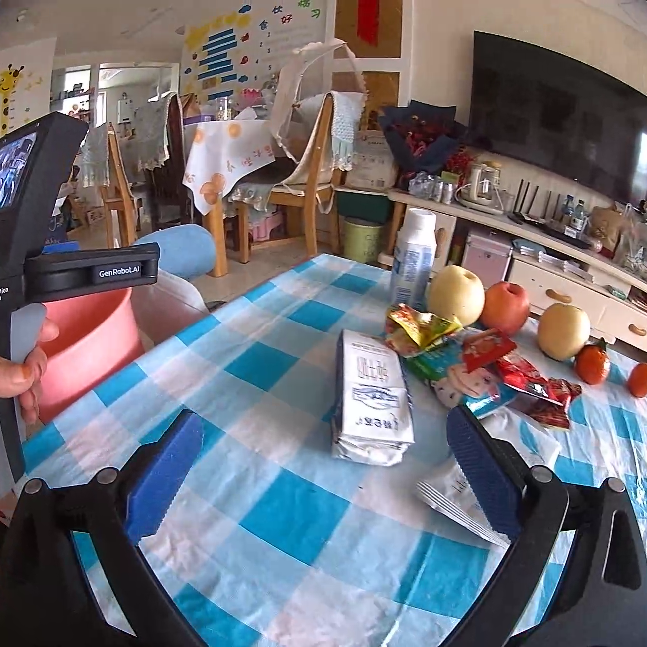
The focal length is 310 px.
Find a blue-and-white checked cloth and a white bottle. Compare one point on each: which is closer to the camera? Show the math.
Blue-and-white checked cloth: at (279, 542), depth ≈ 15.8 cm
White bottle: at (415, 250), depth ≈ 36.2 cm
Depths: 15.8 < 36.2
Closer: blue-and-white checked cloth
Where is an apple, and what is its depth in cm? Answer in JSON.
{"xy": [506, 311], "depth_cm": 34.6}
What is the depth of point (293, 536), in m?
0.163
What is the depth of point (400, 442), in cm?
19.8
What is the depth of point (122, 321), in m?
0.280
